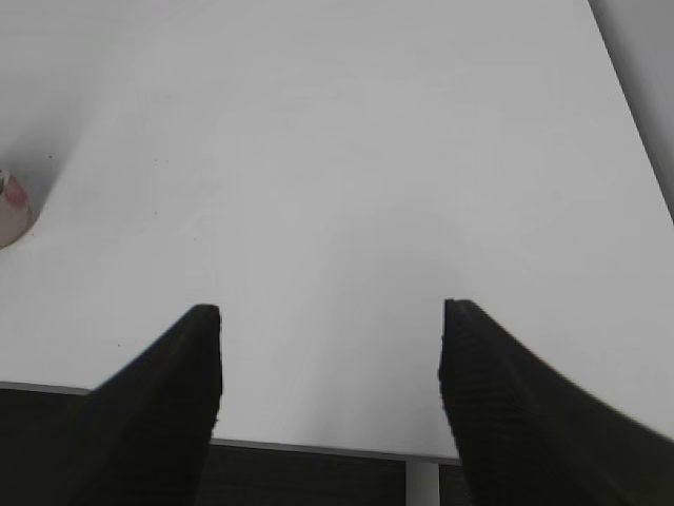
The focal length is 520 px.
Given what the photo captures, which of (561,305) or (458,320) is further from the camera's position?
(561,305)

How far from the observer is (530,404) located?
7.7 cm

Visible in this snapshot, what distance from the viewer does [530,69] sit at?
551 mm

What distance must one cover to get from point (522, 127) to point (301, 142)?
0.698ft

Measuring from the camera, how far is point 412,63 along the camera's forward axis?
55.2 centimetres

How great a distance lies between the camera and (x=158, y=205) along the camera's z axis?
17.09 inches

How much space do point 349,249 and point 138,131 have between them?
0.234 m

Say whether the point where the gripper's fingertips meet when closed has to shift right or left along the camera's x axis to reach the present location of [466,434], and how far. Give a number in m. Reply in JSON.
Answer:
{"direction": "right", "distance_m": 0.027}

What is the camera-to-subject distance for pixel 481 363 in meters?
0.093

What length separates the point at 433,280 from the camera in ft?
1.301

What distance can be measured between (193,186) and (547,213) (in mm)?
302

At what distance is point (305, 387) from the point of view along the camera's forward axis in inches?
13.64

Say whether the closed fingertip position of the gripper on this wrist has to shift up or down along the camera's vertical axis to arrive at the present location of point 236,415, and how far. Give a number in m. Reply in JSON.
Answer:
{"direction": "down", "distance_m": 0.092}

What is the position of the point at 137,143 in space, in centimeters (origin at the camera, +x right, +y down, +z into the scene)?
(-18.4, -8.2, 47.4)

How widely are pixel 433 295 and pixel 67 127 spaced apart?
36.7 centimetres

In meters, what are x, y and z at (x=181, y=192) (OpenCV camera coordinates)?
(-0.135, -0.036, 0.442)

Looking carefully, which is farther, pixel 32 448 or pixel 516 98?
pixel 516 98

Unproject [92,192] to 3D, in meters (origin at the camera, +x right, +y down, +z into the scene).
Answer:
(-0.209, -0.035, 0.440)

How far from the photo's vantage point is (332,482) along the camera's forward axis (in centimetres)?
104.1

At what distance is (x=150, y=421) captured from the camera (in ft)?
0.253

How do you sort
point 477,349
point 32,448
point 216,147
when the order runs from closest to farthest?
point 32,448, point 477,349, point 216,147

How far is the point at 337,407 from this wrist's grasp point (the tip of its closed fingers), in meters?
0.235

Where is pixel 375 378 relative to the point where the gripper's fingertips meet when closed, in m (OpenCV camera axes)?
(0.026, 0.073, 0.230)

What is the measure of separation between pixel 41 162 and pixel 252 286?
231 millimetres

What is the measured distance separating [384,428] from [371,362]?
0.045 m

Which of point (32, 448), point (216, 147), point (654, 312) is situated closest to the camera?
point (32, 448)
